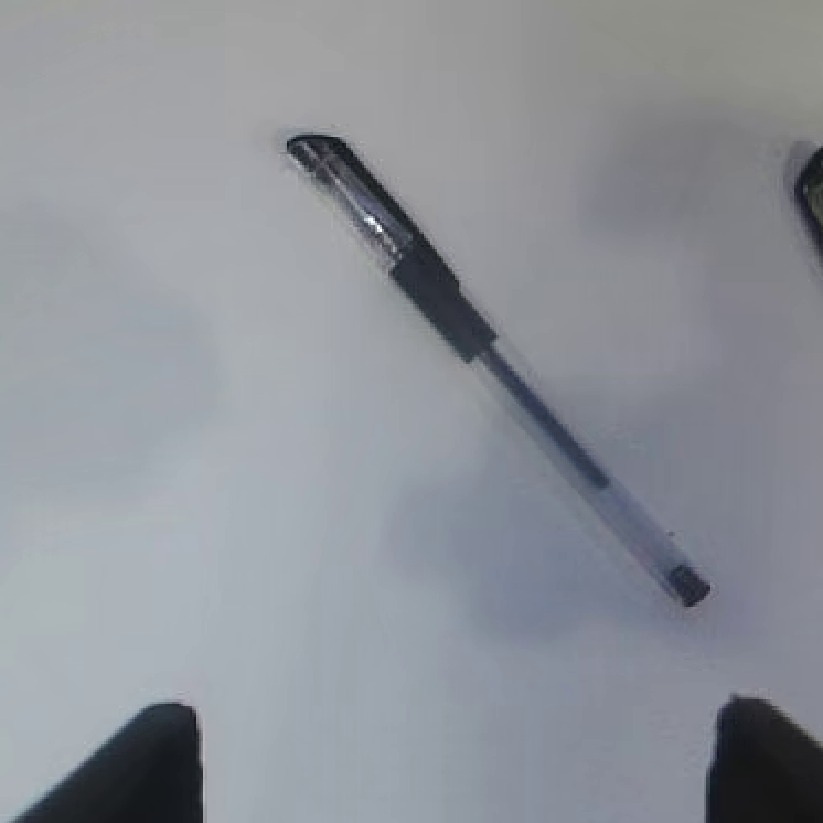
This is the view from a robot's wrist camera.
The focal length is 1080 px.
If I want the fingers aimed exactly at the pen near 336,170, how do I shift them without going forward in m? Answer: Translate 0.028 metres to the left and 0.051 metres up.
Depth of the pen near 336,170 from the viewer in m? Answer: It's about 0.262 metres away.
